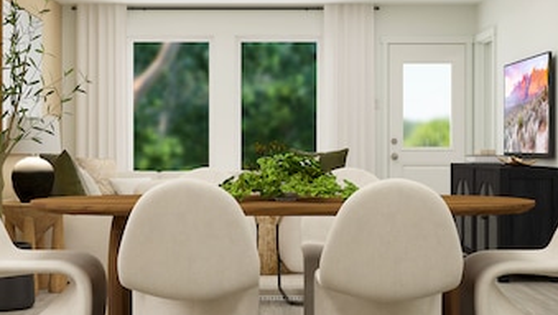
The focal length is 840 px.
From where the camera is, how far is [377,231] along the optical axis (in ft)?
9.15

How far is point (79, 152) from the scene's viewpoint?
8.48m

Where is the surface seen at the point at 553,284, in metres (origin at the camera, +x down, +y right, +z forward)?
(0.90, 1.95, 6.04)

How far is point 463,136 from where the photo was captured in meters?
8.64

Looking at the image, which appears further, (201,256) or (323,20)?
(323,20)

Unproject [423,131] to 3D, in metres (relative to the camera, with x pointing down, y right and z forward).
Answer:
(-0.27, 1.48, 8.66)

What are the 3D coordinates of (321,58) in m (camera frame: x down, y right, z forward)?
(-1.02, 0.44, 8.66)

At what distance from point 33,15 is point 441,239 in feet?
18.2

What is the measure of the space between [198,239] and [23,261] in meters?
0.97

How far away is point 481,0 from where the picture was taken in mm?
8413

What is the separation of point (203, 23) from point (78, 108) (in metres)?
1.54

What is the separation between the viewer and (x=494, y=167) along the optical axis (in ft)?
20.5

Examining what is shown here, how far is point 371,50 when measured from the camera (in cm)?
853

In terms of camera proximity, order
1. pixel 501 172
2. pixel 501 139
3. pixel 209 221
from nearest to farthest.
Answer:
pixel 209 221 → pixel 501 172 → pixel 501 139

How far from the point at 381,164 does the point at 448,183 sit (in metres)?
0.72

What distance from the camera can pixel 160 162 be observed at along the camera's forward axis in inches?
435

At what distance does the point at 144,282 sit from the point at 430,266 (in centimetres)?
96

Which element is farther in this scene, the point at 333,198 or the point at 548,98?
the point at 548,98

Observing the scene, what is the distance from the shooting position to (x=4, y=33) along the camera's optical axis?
656 centimetres

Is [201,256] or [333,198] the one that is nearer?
[201,256]

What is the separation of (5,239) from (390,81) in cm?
563

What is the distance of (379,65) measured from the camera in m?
8.63

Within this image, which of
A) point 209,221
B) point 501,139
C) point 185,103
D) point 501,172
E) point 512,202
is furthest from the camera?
point 185,103
